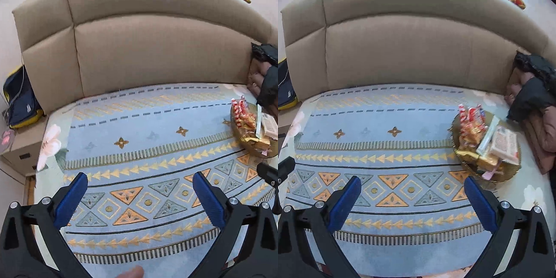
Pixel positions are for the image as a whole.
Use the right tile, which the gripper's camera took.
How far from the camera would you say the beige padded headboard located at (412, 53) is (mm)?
468 mm
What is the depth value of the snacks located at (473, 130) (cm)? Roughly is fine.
34 cm
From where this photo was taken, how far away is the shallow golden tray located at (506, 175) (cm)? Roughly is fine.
32 cm
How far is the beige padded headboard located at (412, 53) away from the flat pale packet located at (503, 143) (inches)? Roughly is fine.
19 in
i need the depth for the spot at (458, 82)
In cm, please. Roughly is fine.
60 cm
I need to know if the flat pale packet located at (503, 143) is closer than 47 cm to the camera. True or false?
true
